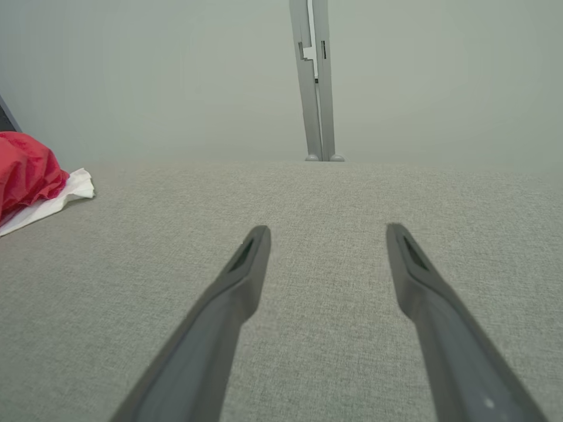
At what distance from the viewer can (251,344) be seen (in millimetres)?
194

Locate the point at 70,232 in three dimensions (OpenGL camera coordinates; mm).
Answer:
(-235, -24, -349)

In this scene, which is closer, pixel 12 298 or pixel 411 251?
pixel 411 251

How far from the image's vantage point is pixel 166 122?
84.4 centimetres

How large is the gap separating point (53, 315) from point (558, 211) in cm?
46.2

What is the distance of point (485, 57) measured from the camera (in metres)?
0.518

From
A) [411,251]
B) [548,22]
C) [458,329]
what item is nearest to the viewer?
[458,329]

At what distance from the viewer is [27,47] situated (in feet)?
2.755

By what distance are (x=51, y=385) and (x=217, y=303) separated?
0.205 m

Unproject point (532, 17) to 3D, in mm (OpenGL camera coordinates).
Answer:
(459, 359, -460)

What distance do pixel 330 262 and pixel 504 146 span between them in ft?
2.024

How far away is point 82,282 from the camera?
0.899 ft

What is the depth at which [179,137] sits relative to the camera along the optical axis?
0.861 meters

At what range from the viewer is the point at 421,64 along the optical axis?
56.5cm

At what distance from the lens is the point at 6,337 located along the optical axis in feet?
0.795

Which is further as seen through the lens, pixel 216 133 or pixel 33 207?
pixel 216 133

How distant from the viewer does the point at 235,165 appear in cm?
46.1

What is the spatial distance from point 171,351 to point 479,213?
29.5 centimetres

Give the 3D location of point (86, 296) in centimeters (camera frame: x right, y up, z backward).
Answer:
(-16.2, -7.2, -25.8)

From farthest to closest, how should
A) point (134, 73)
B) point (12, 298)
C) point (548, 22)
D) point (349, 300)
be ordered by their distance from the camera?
point (134, 73)
point (548, 22)
point (12, 298)
point (349, 300)

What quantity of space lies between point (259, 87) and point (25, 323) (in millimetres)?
620

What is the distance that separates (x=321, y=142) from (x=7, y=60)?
941 millimetres

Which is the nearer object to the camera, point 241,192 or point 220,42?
point 241,192
